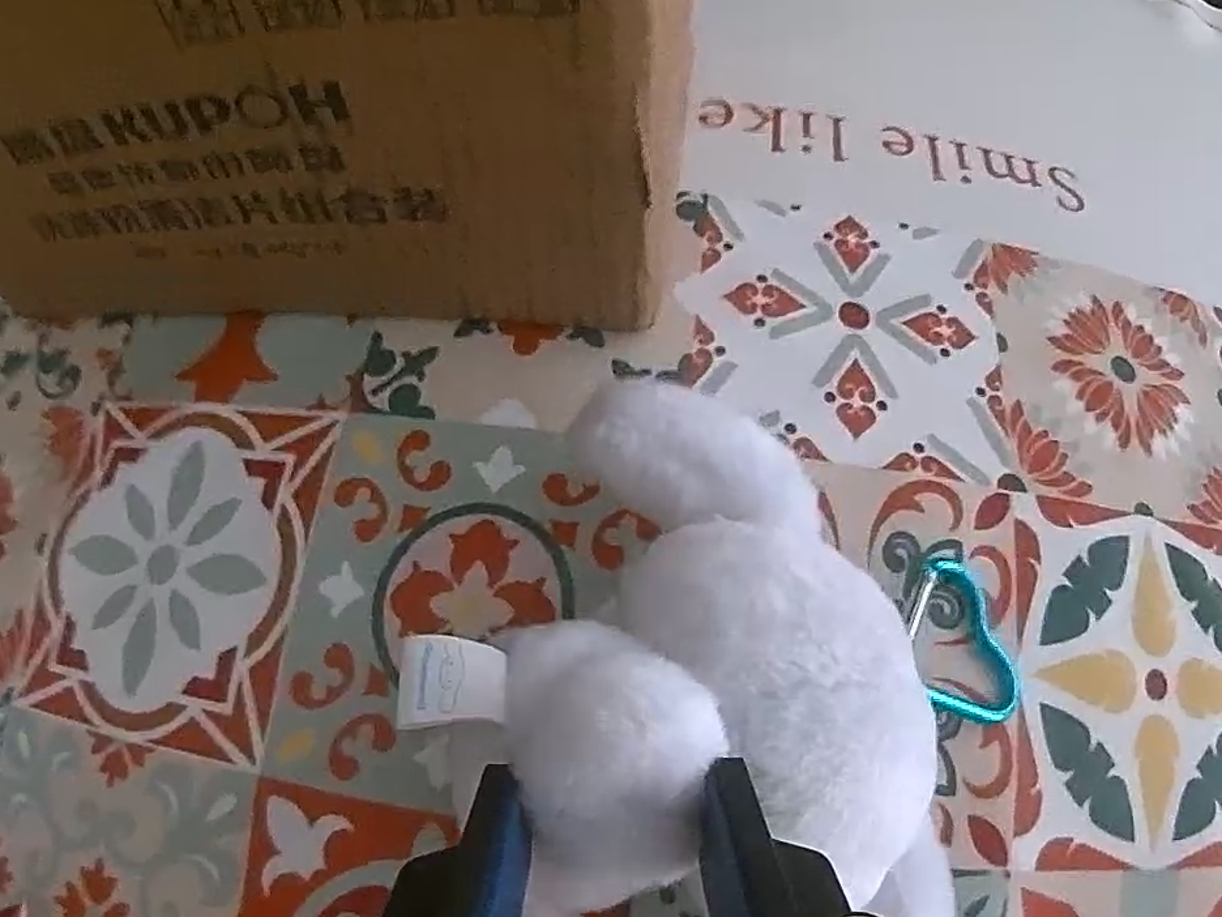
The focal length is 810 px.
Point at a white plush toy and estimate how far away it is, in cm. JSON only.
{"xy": [746, 642], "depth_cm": 12.8}
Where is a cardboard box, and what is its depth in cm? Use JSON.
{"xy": [325, 16], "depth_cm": 11.3}
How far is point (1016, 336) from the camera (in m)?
0.214
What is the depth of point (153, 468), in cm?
20.8
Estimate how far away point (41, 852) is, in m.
0.175
